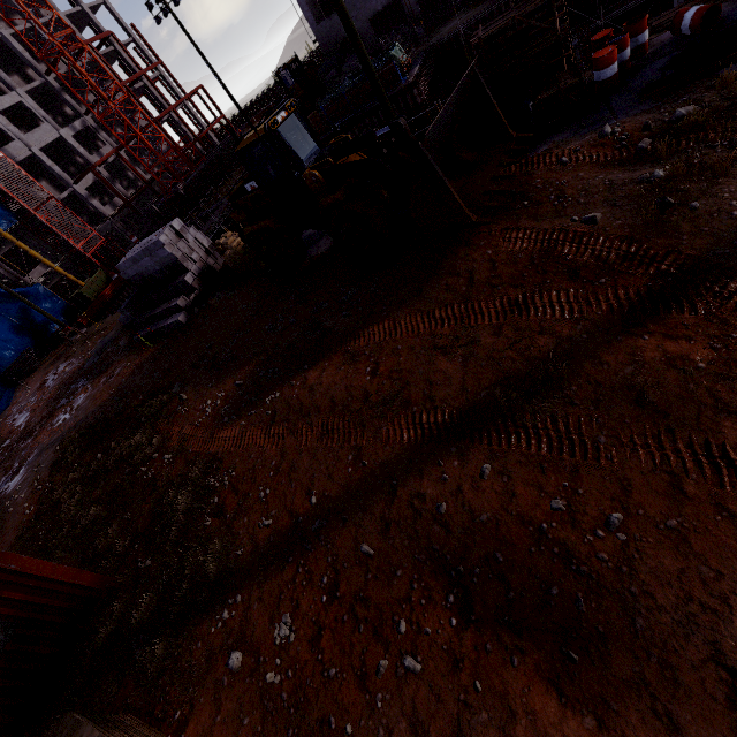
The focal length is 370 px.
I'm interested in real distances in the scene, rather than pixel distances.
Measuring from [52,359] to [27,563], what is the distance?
1118 inches

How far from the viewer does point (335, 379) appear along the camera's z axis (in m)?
8.63

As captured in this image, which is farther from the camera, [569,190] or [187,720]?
[569,190]

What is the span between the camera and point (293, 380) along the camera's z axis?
31.4 feet

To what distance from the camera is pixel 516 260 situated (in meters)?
7.89

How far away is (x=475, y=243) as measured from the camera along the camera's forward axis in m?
8.85

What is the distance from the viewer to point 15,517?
543 inches

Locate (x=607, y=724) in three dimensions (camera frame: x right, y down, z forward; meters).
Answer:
(2.27, 3.39, 3.50)

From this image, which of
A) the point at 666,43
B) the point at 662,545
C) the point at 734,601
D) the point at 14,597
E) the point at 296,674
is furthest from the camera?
the point at 666,43

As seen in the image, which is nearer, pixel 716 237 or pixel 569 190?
pixel 716 237

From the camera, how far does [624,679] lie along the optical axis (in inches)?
143

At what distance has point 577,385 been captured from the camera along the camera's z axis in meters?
5.57

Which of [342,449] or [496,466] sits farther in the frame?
[342,449]

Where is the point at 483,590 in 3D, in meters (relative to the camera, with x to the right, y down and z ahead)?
(1.49, 2.88, 4.78)

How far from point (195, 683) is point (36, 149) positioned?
4971cm

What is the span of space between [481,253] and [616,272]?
108 inches

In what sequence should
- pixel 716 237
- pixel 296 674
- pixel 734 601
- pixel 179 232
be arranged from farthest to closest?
1. pixel 179 232
2. pixel 716 237
3. pixel 296 674
4. pixel 734 601

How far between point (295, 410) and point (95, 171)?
1678 inches

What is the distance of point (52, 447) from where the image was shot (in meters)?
16.4

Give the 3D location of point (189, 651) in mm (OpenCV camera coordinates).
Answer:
(-3085, 4870, 6348)

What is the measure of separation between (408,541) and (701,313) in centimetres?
542

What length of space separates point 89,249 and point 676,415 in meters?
45.4

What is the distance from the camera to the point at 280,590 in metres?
6.16
